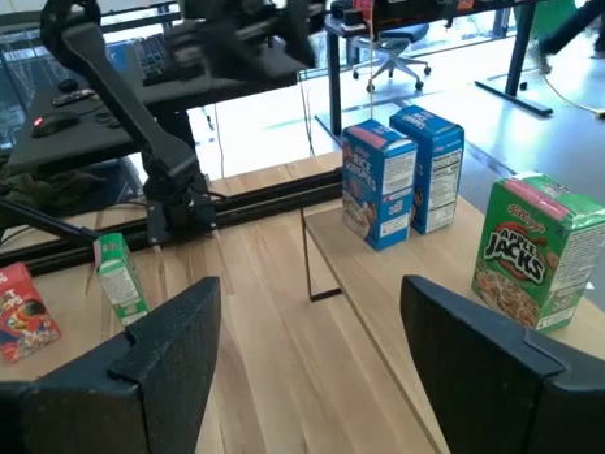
<question>Does the red box at column 3, row 299 appear somewhere other than right of the photo's centre?</question>
<answer>yes</answer>
<question>Suppose a toy car drives from the red box at column 3, row 299 straight to the photo's right side. Does it have to cross the middle of the photo?</question>
<answer>yes</answer>
